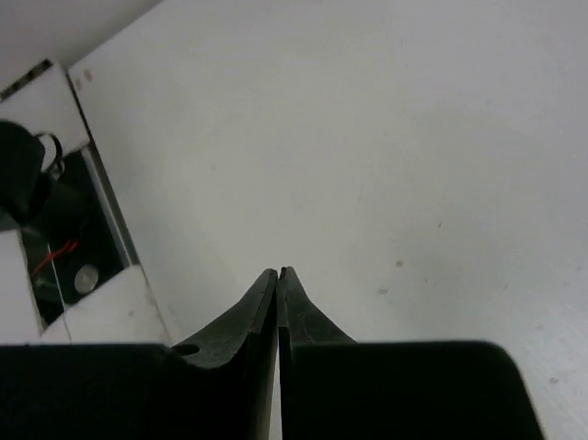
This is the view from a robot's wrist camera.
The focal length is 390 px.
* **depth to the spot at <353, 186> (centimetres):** 36
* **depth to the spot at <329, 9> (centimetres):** 46
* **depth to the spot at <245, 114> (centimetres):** 44
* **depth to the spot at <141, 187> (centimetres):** 44
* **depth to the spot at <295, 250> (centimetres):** 35
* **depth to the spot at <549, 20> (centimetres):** 37
